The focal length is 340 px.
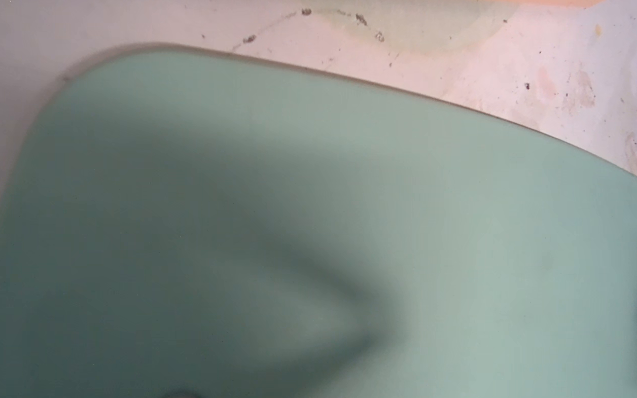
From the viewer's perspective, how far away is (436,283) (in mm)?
130

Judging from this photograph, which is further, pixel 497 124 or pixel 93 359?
pixel 497 124

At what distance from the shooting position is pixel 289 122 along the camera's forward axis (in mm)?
108

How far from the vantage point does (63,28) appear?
86mm

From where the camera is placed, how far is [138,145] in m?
0.09

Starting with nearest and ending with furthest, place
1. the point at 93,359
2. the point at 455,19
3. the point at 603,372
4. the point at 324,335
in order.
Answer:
1. the point at 93,359
2. the point at 324,335
3. the point at 455,19
4. the point at 603,372

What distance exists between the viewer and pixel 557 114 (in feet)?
0.54

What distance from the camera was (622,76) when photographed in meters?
0.19

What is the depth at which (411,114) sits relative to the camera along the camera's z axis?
12.7 centimetres

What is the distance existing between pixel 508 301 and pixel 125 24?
0.549 feet

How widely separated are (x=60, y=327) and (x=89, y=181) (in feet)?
0.11

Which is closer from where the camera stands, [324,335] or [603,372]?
[324,335]

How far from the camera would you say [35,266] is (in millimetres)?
84

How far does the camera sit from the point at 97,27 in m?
0.09

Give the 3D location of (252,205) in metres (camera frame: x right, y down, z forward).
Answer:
(-0.019, 0.002, 0.103)

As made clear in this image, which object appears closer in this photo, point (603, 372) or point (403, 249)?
point (403, 249)

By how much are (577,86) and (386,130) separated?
0.13 m

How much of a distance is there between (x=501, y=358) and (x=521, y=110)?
0.346 feet

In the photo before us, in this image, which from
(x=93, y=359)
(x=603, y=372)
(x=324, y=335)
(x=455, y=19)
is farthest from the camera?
(x=603, y=372)

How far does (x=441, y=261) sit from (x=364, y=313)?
0.04 m

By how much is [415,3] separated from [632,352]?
227 millimetres

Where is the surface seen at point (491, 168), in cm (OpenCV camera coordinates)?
(7.5, -1.2, 14.3)

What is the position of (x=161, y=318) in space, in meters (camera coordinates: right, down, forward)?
(-0.041, 0.030, 0.093)
